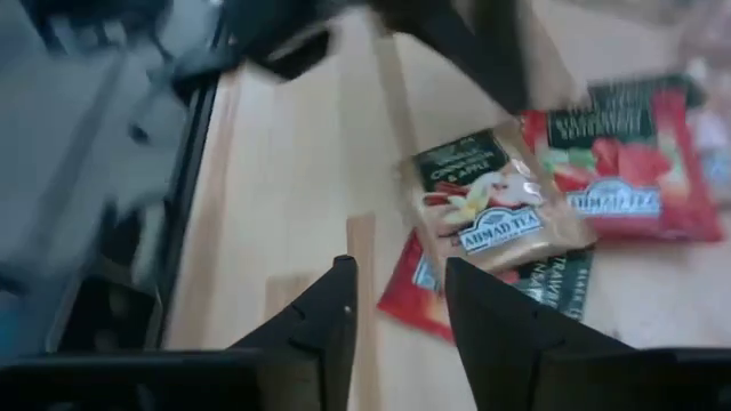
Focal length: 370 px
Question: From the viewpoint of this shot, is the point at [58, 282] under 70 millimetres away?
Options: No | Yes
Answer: No

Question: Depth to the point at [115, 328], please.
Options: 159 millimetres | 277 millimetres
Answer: 159 millimetres

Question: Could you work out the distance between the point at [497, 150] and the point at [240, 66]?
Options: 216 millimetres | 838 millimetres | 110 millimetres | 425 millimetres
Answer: 216 millimetres

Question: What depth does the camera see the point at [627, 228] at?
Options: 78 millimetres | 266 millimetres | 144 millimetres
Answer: 144 millimetres

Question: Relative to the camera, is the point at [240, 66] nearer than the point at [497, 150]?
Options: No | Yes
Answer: No

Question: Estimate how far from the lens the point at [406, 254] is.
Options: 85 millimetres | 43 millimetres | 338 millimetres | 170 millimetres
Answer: 170 millimetres

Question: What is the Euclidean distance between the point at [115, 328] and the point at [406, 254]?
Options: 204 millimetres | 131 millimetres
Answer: 131 millimetres

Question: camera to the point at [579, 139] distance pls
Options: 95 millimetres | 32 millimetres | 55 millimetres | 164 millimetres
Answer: 164 millimetres

